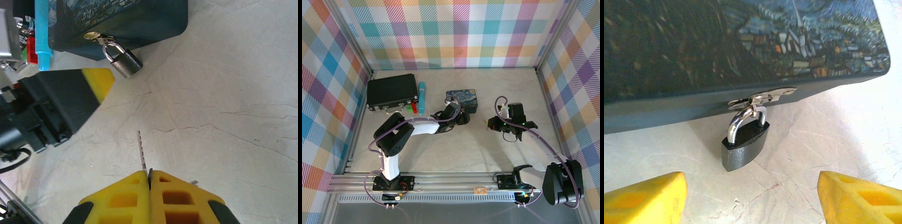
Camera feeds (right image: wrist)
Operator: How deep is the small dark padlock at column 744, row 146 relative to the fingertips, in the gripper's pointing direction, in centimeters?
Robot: About 1.6 cm along the axis.
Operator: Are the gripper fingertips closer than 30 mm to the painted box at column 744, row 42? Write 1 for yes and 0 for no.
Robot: 0
